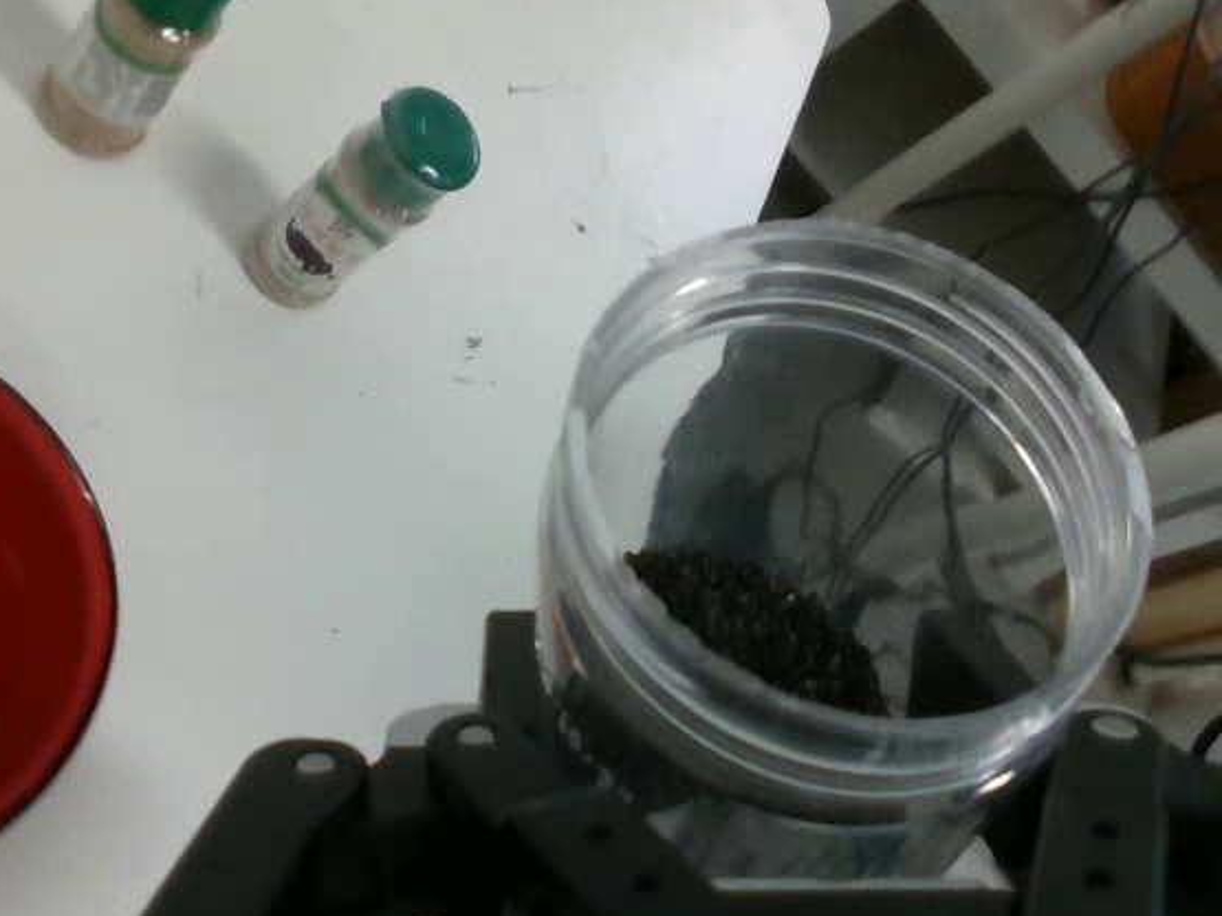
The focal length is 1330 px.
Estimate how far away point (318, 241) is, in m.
0.474
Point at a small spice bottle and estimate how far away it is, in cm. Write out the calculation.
Pixel: (417, 153)
Edge pixels: (327, 163), (395, 235)
Span in the image = sqrt((395 - 327)^2 + (235 - 163)^2) = 99 px
Real span: about 3.3 cm
Distance from the camera = focal length * real span / span in the image = 1330 * 3.3 / 99 = 44.3 cm
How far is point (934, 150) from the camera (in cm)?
123.1
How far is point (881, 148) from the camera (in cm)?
144.2
